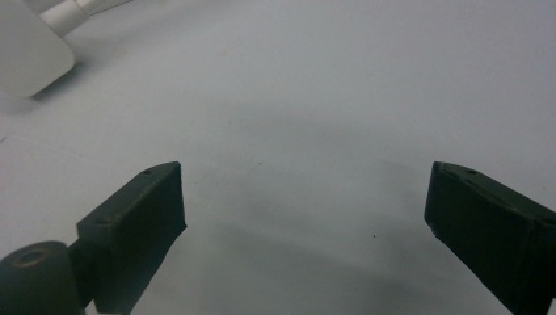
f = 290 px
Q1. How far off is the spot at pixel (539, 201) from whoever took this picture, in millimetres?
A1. 120 mm

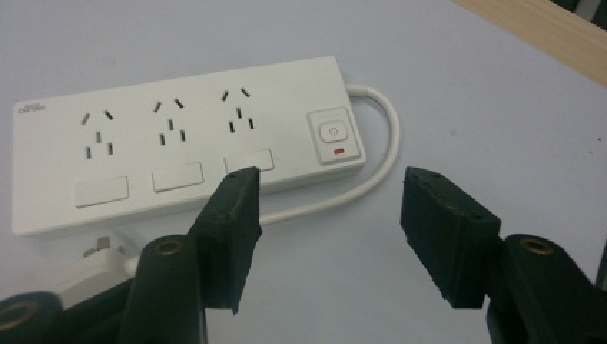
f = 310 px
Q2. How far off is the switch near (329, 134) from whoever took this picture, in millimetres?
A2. 202 mm

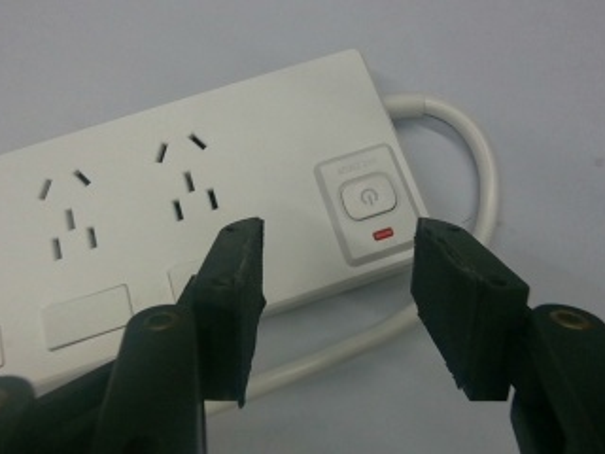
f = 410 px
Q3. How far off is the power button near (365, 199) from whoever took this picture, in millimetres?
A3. 138 mm

